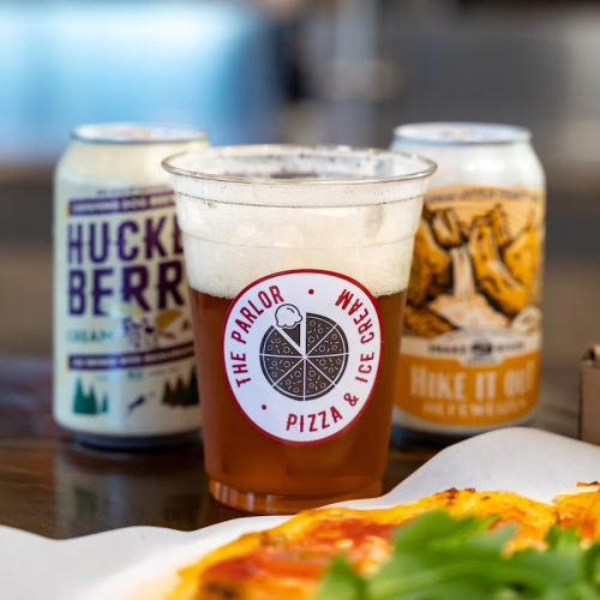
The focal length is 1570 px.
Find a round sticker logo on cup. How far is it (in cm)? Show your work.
Location: (303, 354)
Edge pixels: (291, 443), (313, 270)
Apparent size = sqrt((313 - 291)^2 + (443 - 270)^2) = 174 px
Physical size ≈ 5.9 cm
Distance from the camera = focal length * physical size / apparent size = 1570 * 5.9 / 174 = 53.2 cm
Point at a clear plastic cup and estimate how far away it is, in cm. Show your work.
Location: (297, 315)
Edge pixels: (293, 509), (300, 149)
Apparent size = sqrt((300 - 293)^2 + (509 - 149)^2) = 360 px
Physical size ≈ 12.2 cm
Distance from the camera = focal length * physical size / apparent size = 1570 * 12.2 / 360 = 53.2 cm
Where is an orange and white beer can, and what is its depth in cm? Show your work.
Location: (474, 283)
Edge pixels: (465, 435), (484, 125)
Apparent size = sqrt((484 - 465)^2 + (435 - 125)^2) = 311 px
Physical size ≈ 11.9 cm
Distance from the camera = focal length * physical size / apparent size = 1570 * 11.9 / 311 = 60.1 cm
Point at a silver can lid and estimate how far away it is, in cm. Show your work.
Location: (461, 133)
Edge pixels: (394, 133), (531, 135)
Apparent size = sqrt((531 - 394)^2 + (135 - 133)^2) = 137 px
Physical size ≈ 5.4 cm
Distance from the camera = focal length * physical size / apparent size = 1570 * 5.4 / 137 = 61.9 cm
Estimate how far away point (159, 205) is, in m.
0.587
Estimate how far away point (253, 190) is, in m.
0.519
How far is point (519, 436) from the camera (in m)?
0.581
